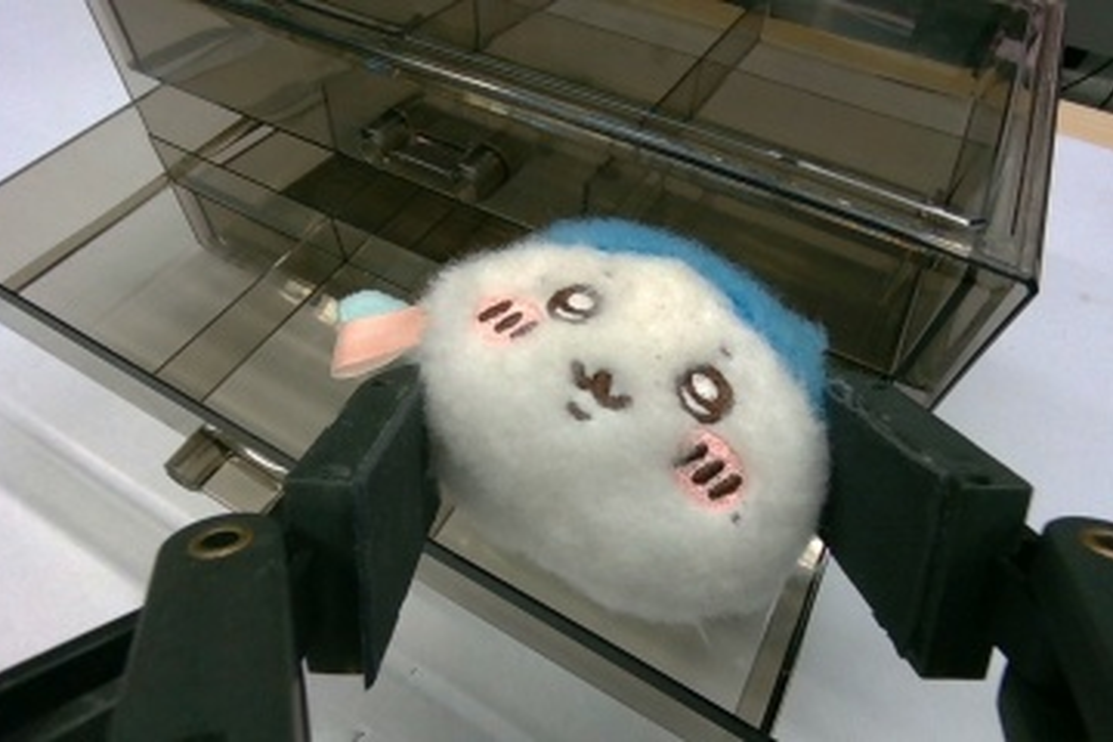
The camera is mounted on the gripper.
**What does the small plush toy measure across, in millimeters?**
55 millimeters

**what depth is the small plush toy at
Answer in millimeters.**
76 millimeters

